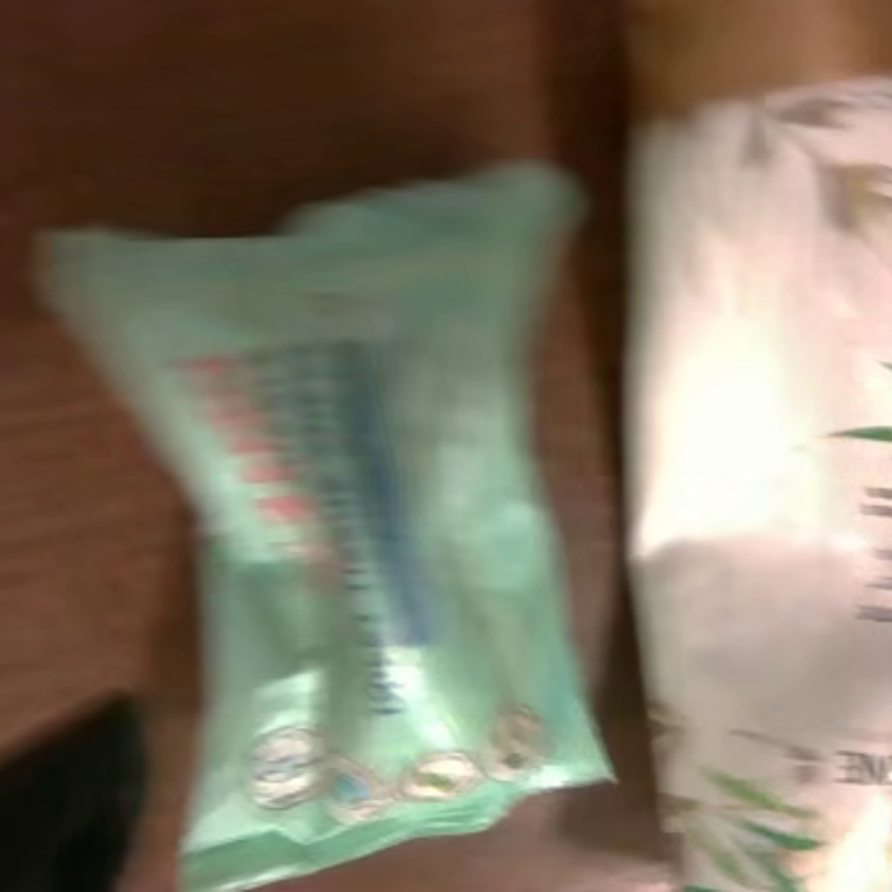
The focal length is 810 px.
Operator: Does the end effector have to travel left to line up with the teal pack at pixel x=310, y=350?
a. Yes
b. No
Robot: a
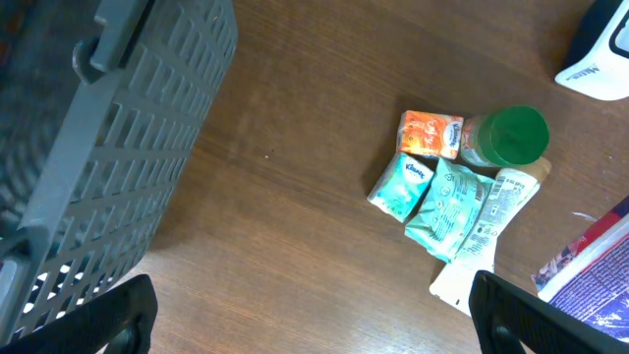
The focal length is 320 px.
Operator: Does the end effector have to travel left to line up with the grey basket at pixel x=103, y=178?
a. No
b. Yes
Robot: b
